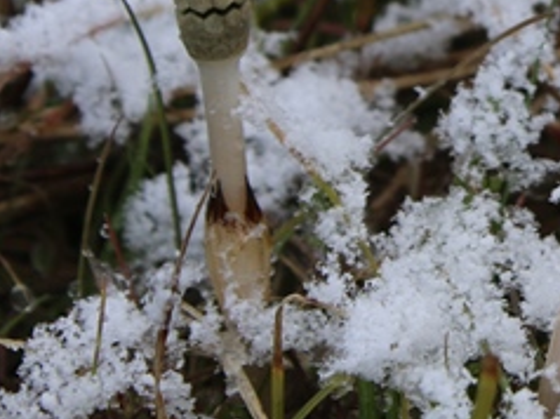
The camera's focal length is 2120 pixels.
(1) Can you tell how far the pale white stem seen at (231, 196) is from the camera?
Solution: Roughly 29.2 cm.
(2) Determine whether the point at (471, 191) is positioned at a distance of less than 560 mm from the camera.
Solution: yep
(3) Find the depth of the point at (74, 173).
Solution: Around 34.8 cm.
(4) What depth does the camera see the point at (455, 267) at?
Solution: Somewhere near 30.3 cm.
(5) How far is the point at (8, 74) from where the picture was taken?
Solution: Its depth is about 33.9 cm.
